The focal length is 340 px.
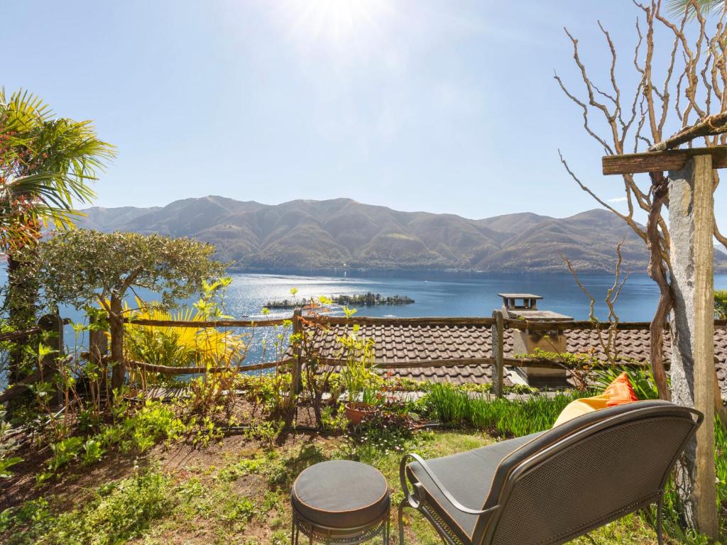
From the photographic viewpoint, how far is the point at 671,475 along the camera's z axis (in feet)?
7.46

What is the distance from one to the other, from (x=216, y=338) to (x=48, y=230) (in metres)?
2.38

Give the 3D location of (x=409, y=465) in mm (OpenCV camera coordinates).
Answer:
(247, 1045, 1833)

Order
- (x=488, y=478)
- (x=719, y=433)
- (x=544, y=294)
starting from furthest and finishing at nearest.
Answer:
(x=544, y=294) → (x=719, y=433) → (x=488, y=478)

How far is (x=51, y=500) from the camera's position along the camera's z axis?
7.77 ft

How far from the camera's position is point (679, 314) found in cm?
219

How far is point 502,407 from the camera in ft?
11.8

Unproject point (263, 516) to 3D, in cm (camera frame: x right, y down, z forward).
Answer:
(-67, 163, 227)

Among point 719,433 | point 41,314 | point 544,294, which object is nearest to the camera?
point 719,433

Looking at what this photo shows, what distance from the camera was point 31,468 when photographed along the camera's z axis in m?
2.75

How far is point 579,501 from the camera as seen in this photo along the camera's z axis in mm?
1428

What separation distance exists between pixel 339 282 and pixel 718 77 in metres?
73.0

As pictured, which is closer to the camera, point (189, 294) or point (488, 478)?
point (488, 478)

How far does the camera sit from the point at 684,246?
2.13m

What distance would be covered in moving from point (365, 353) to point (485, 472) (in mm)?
2071

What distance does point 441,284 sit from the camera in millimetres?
74188

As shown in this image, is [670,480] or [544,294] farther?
[544,294]

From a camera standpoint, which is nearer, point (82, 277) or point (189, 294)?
point (82, 277)

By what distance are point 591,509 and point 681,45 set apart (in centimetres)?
402

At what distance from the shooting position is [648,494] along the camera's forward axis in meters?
1.66

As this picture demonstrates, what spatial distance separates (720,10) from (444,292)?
58548 millimetres

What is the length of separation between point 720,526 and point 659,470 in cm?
104

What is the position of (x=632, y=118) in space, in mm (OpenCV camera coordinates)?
(2553, -1456, 3215)
